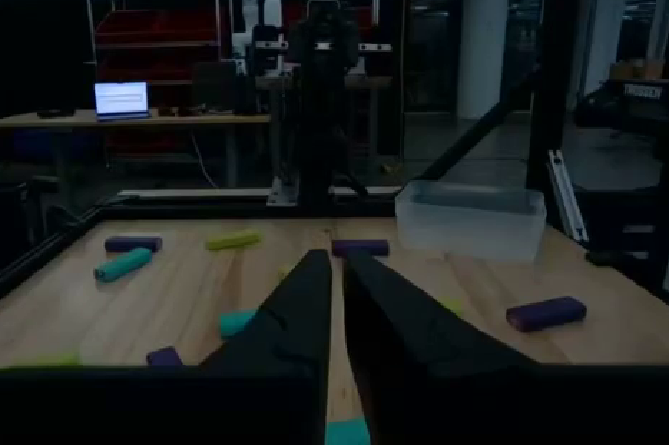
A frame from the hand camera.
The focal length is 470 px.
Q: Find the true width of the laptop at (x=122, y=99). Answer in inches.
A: around 8.1 in
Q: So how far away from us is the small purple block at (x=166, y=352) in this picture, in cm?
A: around 39.6 cm
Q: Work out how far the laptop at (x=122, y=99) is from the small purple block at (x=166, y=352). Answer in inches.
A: around 106.4 in
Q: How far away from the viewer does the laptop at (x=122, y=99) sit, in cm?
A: around 283.2 cm
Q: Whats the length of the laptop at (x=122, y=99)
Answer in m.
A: around 0.297 m
